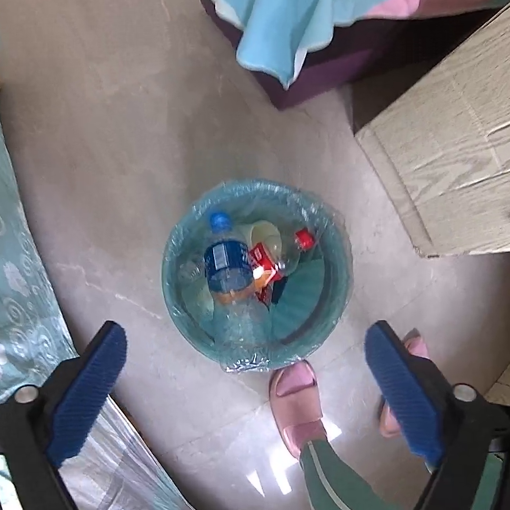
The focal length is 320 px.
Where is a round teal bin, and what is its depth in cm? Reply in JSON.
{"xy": [172, 252], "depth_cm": 38.2}
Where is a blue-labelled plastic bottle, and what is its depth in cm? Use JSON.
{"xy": [227, 269], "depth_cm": 39.5}
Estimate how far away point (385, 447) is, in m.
0.671
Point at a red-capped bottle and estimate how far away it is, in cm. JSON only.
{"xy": [304, 239], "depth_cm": 45.0}
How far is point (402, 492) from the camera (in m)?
0.669
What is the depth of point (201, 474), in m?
0.602
